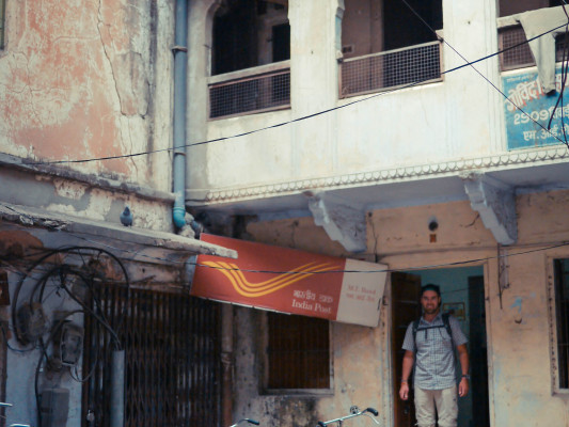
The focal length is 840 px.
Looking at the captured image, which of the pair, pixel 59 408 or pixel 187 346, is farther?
pixel 187 346

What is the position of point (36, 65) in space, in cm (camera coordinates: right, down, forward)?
(-262, -157, 888)

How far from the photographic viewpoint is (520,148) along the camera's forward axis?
8503 millimetres

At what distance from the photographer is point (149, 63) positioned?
10.4 metres

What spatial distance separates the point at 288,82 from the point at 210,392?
4.11 meters

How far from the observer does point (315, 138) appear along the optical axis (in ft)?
32.3

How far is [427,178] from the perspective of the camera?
29.7 feet

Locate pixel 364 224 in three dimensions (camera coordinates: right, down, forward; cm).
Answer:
(102, 14, 1061)

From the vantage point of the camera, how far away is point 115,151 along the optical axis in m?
9.77

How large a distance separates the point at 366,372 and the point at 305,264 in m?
1.54

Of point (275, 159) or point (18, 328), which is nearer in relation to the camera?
point (18, 328)

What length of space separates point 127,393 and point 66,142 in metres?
2.95

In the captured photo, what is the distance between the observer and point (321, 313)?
10105 mm

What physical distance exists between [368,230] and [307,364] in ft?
6.34

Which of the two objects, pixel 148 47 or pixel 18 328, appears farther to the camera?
pixel 148 47

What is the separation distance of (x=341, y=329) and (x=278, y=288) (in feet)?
3.66

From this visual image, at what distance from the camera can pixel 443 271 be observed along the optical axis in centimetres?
1296

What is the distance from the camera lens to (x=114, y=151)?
9751 millimetres

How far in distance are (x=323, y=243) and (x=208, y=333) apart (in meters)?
1.93

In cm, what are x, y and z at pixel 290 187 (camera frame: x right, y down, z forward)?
(8, -31, 987)

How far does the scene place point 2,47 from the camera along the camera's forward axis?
850cm
